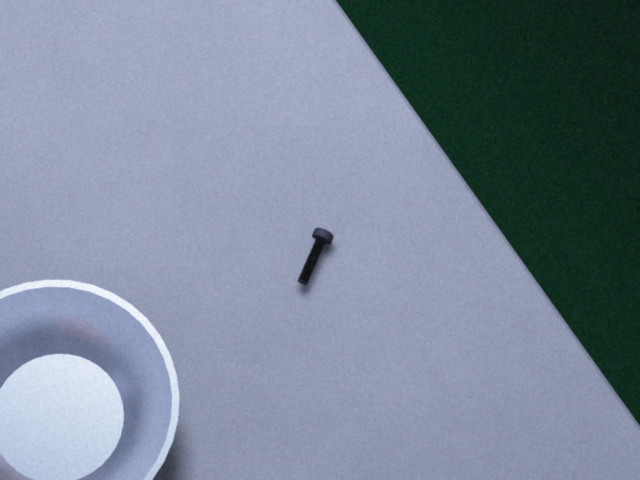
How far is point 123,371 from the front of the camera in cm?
87.2

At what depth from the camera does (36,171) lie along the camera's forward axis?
909 mm

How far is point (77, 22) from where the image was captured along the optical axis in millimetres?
931

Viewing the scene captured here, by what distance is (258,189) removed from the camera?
90.7 centimetres

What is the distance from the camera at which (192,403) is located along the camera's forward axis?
2.874 ft

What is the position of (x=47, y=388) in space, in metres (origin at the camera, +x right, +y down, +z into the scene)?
(-0.121, 0.066, 0.873)

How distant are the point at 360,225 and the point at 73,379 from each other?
0.148m

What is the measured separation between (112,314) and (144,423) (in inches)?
1.97

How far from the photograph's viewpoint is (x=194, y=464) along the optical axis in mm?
868

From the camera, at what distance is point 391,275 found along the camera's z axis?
2.935 ft

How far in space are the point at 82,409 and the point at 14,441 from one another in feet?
0.108

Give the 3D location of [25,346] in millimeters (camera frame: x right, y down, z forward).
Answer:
(-131, 48, 875)

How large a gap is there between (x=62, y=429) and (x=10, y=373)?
3.5 cm

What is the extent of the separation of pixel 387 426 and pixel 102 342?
132 mm

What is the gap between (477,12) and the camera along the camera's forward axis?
1304 mm

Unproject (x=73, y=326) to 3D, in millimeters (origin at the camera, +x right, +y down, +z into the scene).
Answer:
(-110, 39, 874)

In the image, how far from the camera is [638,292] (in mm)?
1329

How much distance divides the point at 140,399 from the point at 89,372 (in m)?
0.028
